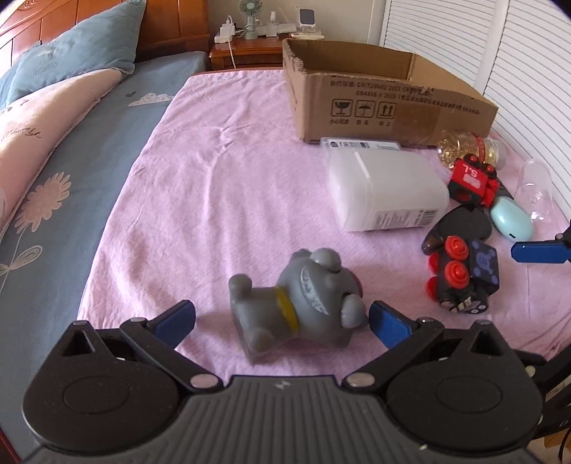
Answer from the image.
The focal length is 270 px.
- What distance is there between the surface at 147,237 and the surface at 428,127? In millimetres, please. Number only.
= 302
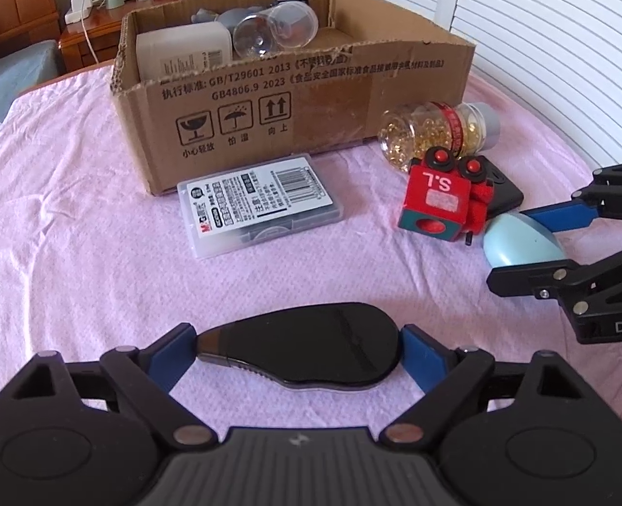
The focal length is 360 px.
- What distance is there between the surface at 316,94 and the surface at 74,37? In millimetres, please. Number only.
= 822
